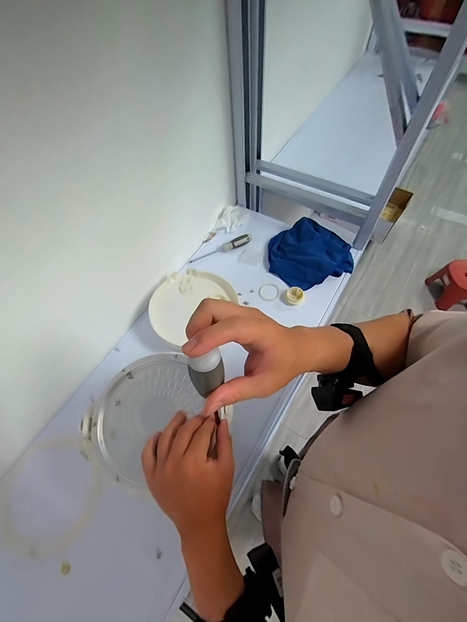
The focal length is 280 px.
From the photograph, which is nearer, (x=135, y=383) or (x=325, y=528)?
(x=325, y=528)

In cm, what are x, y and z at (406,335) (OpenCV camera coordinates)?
(23.2, 3.4, 38.3)

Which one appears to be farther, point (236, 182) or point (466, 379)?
point (236, 182)

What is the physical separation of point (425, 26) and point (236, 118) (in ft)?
5.841

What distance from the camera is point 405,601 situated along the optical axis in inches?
6.72

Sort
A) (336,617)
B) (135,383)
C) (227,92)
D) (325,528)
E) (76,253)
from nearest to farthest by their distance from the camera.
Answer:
(336,617) → (325,528) → (135,383) → (227,92) → (76,253)

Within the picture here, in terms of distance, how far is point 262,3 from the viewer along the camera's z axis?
584 mm

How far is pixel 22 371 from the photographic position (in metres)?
0.668

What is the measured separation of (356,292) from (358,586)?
75.58 inches

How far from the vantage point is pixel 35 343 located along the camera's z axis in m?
0.705

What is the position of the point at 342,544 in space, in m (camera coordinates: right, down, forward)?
(0.090, 0.193, 0.235)

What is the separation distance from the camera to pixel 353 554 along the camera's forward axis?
0.720ft

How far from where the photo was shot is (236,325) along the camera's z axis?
0.735ft

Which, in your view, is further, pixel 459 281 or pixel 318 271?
pixel 459 281

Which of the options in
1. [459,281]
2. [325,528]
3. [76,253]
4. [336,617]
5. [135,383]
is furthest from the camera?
[459,281]

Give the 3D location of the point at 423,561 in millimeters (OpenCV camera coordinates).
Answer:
(116, 153, 174)

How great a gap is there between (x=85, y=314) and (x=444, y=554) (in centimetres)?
80.7

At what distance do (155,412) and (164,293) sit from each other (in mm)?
341

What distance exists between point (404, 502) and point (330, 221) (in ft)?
2.934

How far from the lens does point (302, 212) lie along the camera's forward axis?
113.2 cm

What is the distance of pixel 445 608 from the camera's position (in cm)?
15.5

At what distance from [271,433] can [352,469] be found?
1320 mm

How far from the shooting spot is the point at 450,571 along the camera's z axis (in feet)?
0.525
